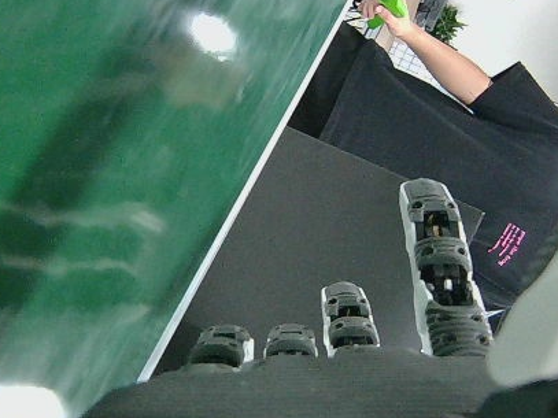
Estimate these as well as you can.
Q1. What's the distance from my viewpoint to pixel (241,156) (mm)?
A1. 244 millimetres.

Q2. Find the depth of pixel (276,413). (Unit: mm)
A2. 86 millimetres.

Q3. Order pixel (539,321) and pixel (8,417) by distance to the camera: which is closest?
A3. Pixel (539,321).

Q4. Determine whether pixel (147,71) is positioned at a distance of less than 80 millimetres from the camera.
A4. No.

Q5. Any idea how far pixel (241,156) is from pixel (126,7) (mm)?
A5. 138 millimetres.

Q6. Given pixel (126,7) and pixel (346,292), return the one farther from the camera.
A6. Pixel (346,292).

